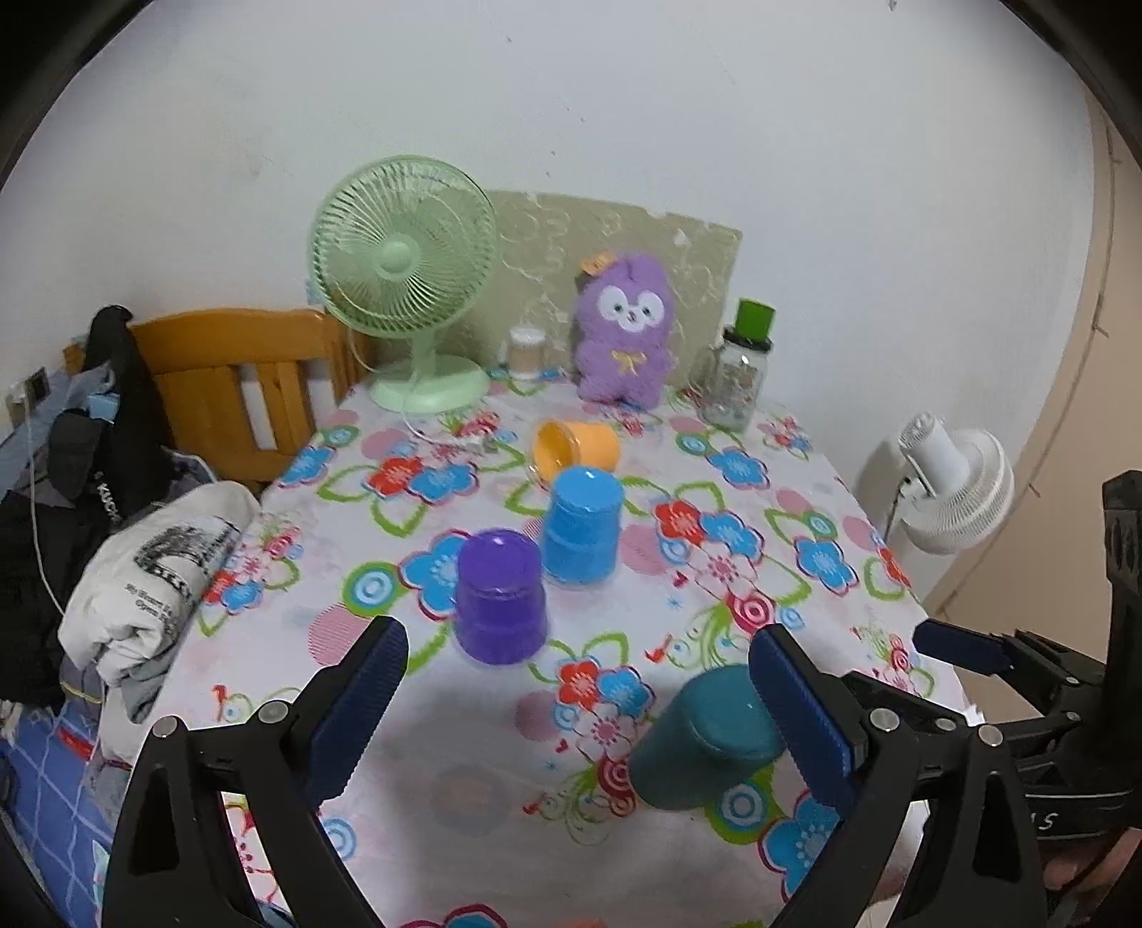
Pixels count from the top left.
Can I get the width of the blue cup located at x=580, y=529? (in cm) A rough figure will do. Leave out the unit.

6

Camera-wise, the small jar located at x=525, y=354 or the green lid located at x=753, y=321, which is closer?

green lid

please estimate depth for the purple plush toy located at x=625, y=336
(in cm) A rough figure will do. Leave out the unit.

57

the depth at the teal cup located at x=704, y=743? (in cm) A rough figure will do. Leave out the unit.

16

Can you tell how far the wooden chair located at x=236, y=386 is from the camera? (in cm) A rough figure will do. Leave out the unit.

64

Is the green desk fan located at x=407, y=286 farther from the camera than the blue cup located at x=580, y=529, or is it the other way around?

green desk fan

